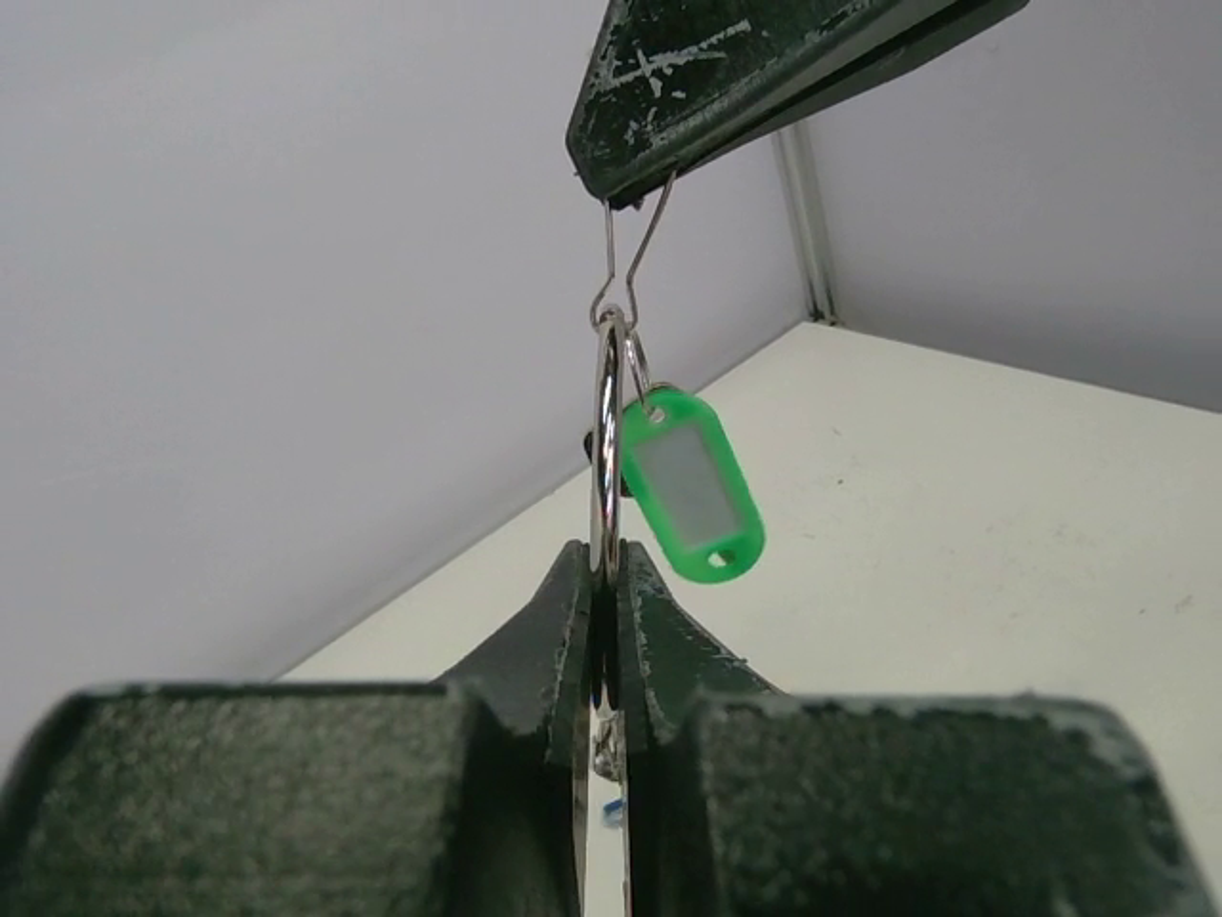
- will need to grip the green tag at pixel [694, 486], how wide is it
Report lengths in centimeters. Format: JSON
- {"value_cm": 2.3}
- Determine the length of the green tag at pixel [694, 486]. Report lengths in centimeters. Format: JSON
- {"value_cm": 4.5}
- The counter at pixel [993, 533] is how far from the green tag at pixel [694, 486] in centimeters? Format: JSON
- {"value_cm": 50.6}
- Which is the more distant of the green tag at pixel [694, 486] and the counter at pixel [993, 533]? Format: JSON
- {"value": "counter"}
